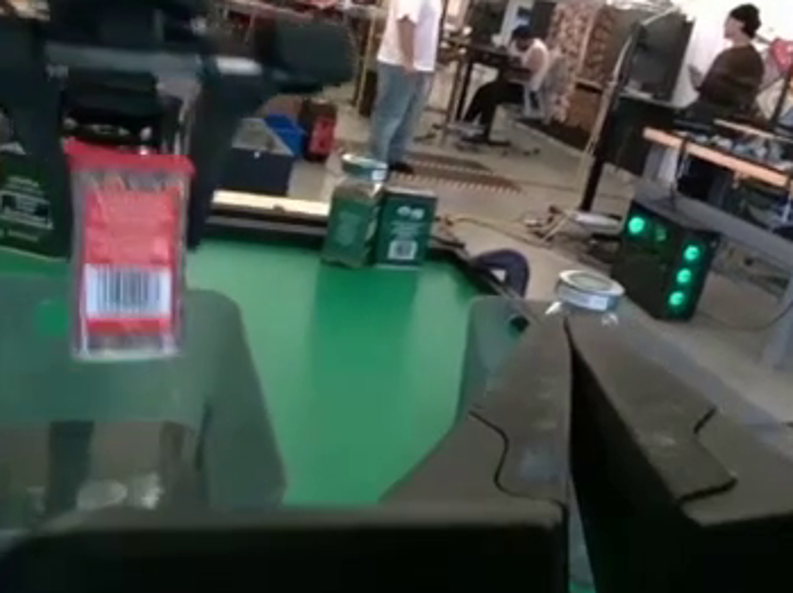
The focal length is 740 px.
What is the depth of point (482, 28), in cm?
481.7
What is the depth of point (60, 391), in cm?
40.3
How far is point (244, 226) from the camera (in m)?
0.774
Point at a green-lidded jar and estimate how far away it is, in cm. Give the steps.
Position in the image: (357, 194)
Endpoints: (344, 265), (364, 158)
Span in the image = sqrt((364 - 344)^2 + (265 - 158)^2) = 109 px
True span: about 11.2 cm
Distance from the camera = focal length * true span / span in the image = 740 * 11.2 / 109 = 76.0 cm
